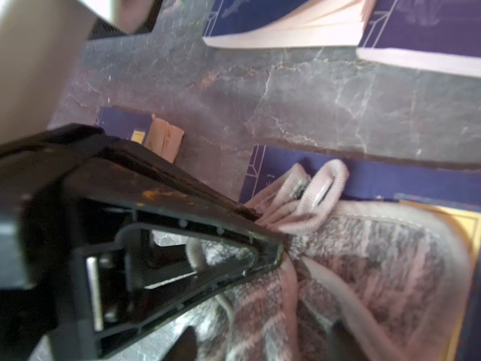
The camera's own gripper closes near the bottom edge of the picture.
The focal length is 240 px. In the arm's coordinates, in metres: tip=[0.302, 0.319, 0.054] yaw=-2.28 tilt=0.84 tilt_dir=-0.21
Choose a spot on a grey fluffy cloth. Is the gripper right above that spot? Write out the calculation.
Grey fluffy cloth: pixel (374, 269)
Where the gripper would land: (271, 337)
Gap right in the picture ≈ 0.043 m
Gap up in the picture ≈ 0.027 m
Picture right, in the arm's axes = (cos(yaw), sin(yaw)) = (cos(-2.28), sin(-2.28)) = (-0.651, -0.759)
Picture up, in the arm's axes = (-sin(yaw), cos(yaw)) = (0.759, -0.651)
Move = gap right × picture right + gap up × picture up = 0.043 × (-0.651, -0.759) + 0.027 × (0.759, -0.651) = (-0.007, -0.050) m
New position = tip + move = (0.302, 0.319) + (-0.007, -0.050) = (0.295, 0.269) m
Distance to move = √((-0.007)² + (-0.050)²) = 0.050 m
Lined up (within 0.02 m)? 0.050 ≥ 0.02, so no
